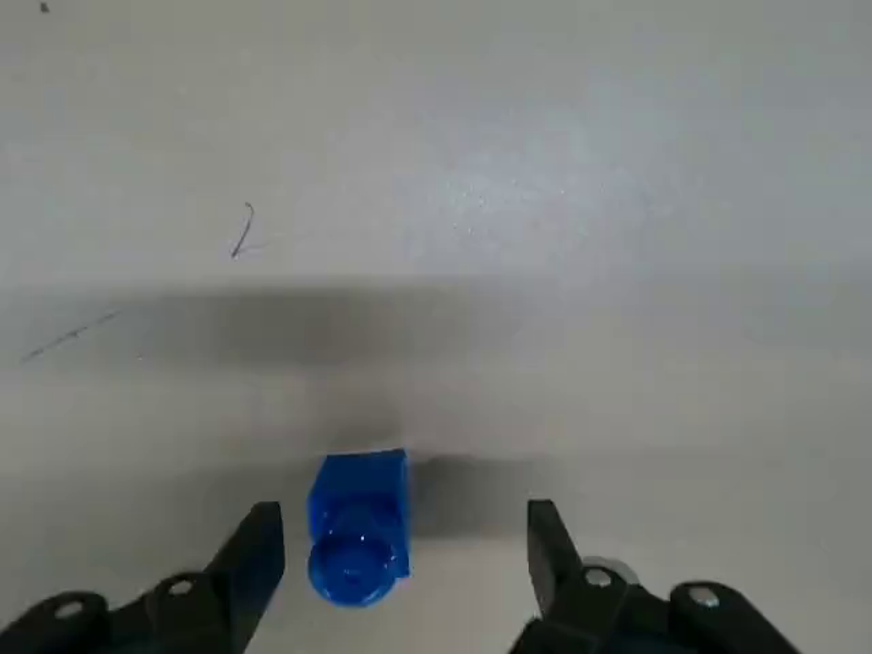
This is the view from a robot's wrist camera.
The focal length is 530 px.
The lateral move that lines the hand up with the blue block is 1.4cm left.
